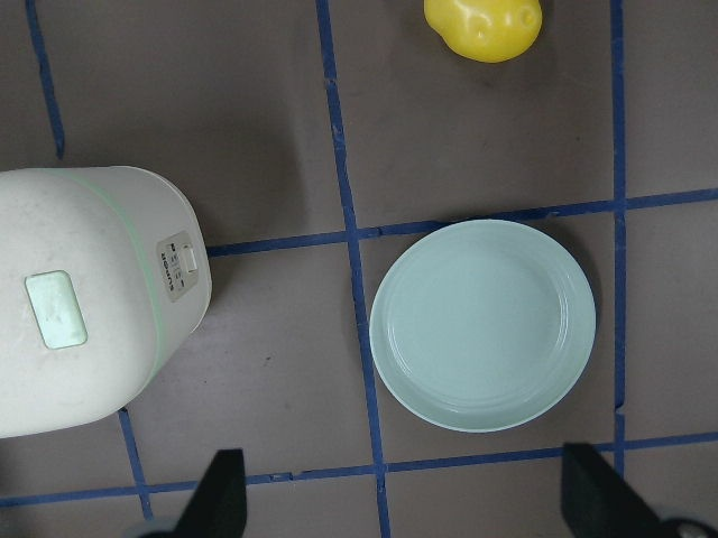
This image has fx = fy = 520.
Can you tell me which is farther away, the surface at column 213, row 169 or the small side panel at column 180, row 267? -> The farther one is the surface at column 213, row 169.
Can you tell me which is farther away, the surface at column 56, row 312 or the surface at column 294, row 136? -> The farther one is the surface at column 294, row 136.
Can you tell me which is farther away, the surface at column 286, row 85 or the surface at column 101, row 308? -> The farther one is the surface at column 286, row 85.
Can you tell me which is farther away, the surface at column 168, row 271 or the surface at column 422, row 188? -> The farther one is the surface at column 422, row 188.
